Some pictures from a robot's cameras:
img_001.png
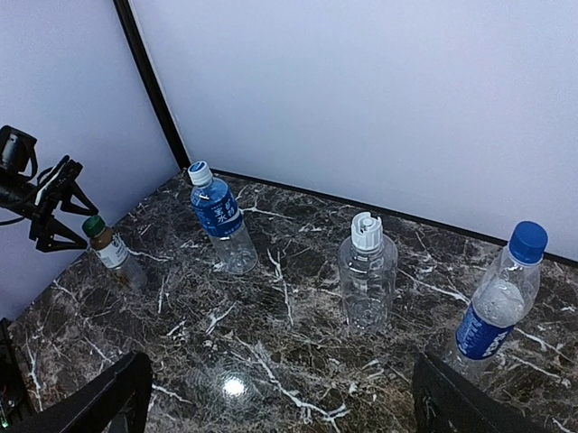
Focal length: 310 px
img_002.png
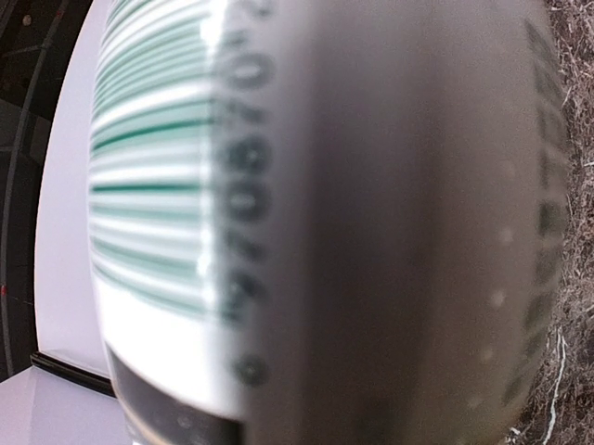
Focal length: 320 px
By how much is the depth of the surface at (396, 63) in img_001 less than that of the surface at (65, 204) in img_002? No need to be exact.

183 mm

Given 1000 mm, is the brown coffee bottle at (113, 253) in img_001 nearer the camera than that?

yes

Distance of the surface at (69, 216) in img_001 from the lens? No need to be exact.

683 mm

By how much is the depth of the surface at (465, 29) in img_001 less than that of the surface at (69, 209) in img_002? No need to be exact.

279 mm

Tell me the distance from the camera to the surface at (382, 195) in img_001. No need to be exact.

588 mm

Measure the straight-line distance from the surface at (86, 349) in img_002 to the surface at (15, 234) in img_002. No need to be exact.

2021 mm

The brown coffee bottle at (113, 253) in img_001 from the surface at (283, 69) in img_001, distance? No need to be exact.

453 mm

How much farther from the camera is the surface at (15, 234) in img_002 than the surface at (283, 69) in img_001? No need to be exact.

1256 mm

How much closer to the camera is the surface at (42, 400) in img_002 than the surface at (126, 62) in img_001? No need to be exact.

258 mm

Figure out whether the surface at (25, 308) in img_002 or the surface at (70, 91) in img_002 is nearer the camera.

the surface at (70, 91) in img_002

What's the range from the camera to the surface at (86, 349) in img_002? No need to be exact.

590 mm

